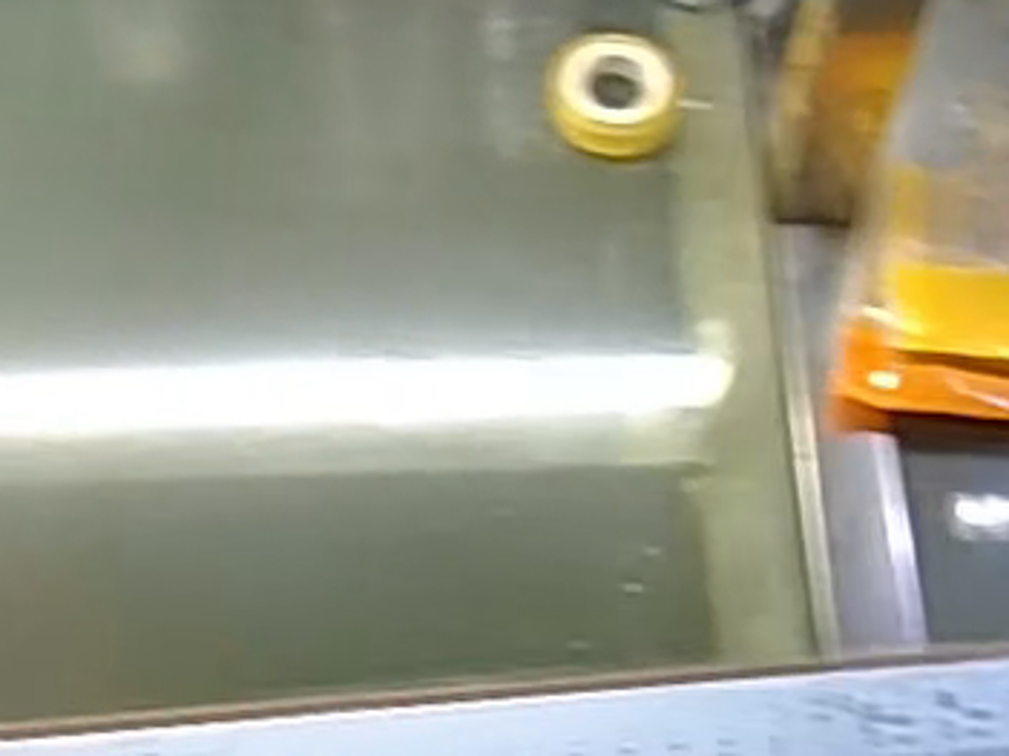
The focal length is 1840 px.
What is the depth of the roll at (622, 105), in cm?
67.4
